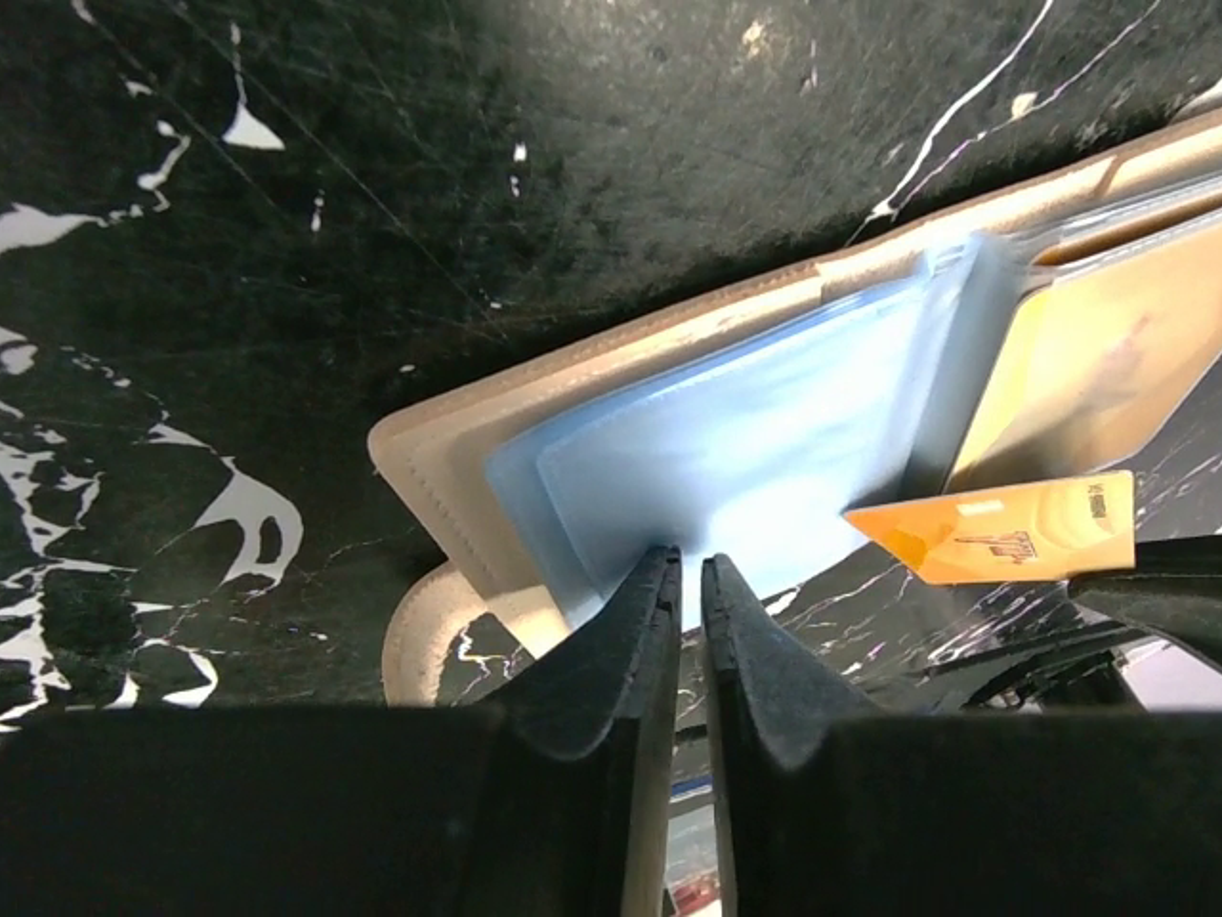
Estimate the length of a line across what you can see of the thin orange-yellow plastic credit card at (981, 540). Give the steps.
Actual span ≈ 5.4 cm
Endpoints: (890, 553), (1132, 519)
Apparent span = √((1132 − 890)² + (553 − 519)²) = 244 px
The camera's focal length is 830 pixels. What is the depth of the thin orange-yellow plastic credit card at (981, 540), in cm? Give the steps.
Depth = focal length × actual span / apparent span = 830 × 5.4 / 244 = 18.4 cm
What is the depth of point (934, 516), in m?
0.165
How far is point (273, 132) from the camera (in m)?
0.066
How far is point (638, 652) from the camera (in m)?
0.095
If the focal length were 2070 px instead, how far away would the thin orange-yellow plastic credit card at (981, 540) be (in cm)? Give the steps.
Depth = focal length × actual span / apparent span = 2070 × 5.4 / 244 = 45.8 cm
